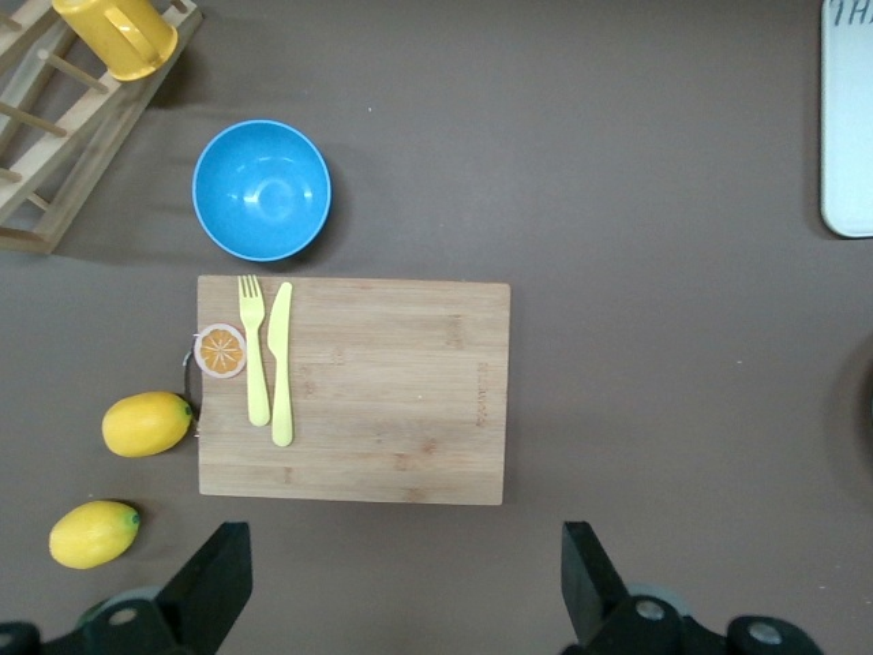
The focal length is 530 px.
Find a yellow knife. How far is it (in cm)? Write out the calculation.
Location: (280, 314)
Edges: (280, 287), (280, 445)
Size in the image = 445 - 287 = 158 px
Real size ≈ 16.8 cm
Depth = focal length × real size / size in the image = 530 × 16.8 / 158 = 56.4 cm
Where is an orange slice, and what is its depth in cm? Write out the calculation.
Location: (220, 347)
Edges: (220, 324), (220, 377)
Size in the image = 377 - 324 = 53 px
Real size ≈ 5.6 cm
Depth = focal length × real size / size in the image = 530 × 5.6 / 53 = 56.0 cm
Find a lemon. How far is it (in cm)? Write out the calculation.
Location: (98, 531)
Edges: (80, 505), (108, 561)
Size in the image = √((108 - 80)² + (561 - 505)²) = 63 px
Real size ≈ 6.6 cm
Depth = focal length × real size / size in the image = 530 × 6.6 / 63 = 55.5 cm
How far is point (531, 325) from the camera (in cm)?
56.7
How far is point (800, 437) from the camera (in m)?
0.570
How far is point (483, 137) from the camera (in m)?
0.555
